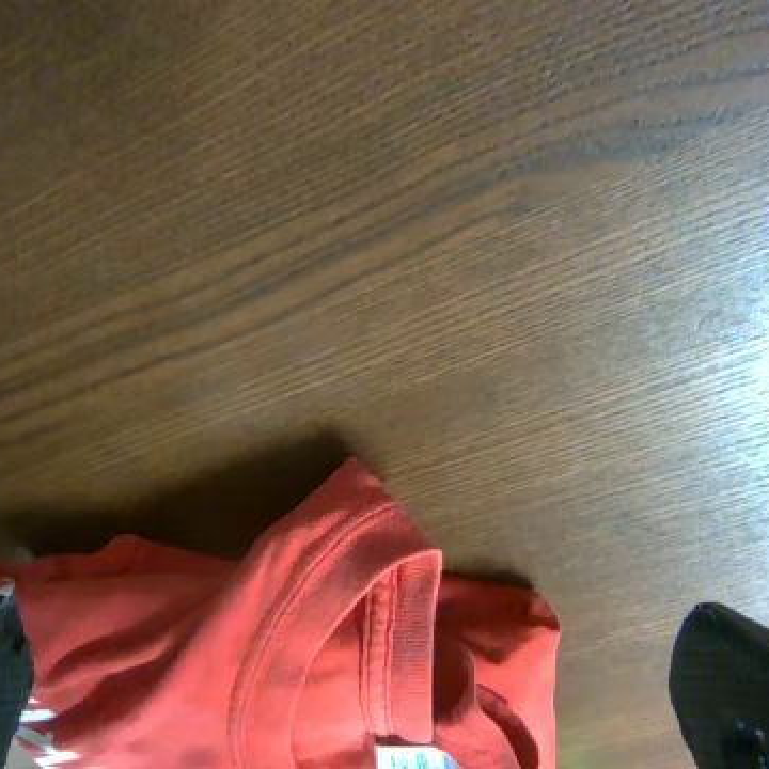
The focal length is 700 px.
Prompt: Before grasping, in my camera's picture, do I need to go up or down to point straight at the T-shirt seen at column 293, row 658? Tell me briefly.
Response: Direction: down.

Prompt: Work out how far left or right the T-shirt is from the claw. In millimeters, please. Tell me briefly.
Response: Just about 20 millimeters left.

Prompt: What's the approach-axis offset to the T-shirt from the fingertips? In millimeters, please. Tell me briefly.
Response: Roughly 102 millimeters ahead of the tips.

